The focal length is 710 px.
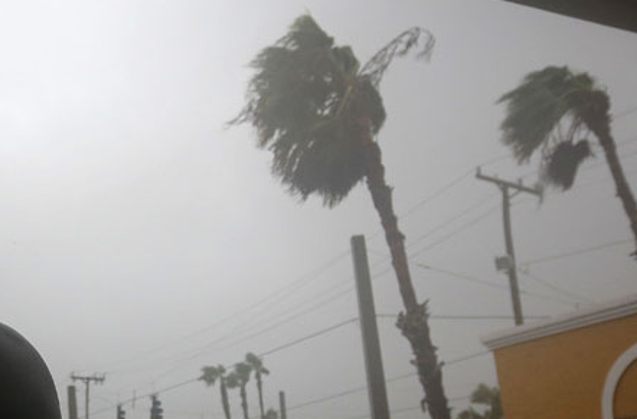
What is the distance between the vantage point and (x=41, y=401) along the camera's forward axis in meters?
0.75

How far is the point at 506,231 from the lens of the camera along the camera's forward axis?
979 inches

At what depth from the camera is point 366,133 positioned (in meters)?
14.6

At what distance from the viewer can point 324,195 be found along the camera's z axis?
14871 mm

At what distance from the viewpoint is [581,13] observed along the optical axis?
3.07m

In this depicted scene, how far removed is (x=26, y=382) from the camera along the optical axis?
2.44 feet

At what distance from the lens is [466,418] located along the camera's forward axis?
2466 cm

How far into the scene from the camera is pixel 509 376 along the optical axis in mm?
12715

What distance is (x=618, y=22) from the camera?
3222mm
